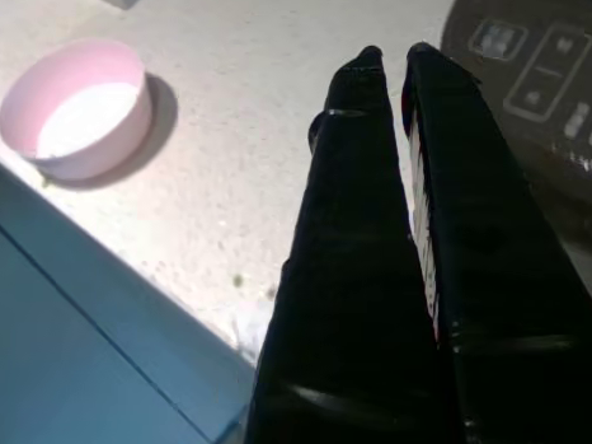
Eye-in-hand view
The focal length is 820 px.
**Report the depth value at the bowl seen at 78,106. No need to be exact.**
666 mm

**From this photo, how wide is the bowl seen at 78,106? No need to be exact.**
115 mm

